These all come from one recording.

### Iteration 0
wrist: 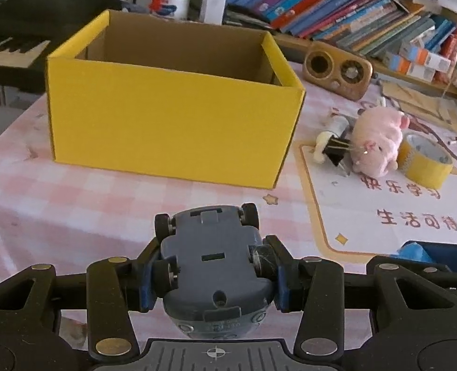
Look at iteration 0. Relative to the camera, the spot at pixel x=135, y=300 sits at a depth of 0.098 meters.
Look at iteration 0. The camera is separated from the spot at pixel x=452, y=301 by 0.071 meters.

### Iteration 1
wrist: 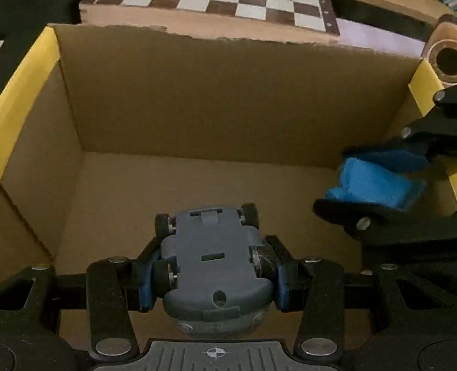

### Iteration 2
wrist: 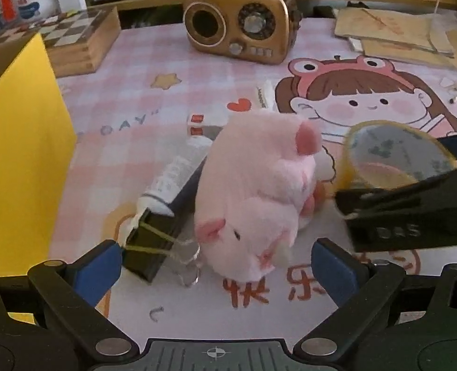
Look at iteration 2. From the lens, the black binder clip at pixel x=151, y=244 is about 0.200 meters away.
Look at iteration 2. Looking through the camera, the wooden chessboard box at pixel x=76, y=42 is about 0.384 meters away.
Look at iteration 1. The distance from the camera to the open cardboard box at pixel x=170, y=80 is 0.206 meters.
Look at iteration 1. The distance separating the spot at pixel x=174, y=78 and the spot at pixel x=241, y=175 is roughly 0.095 meters.
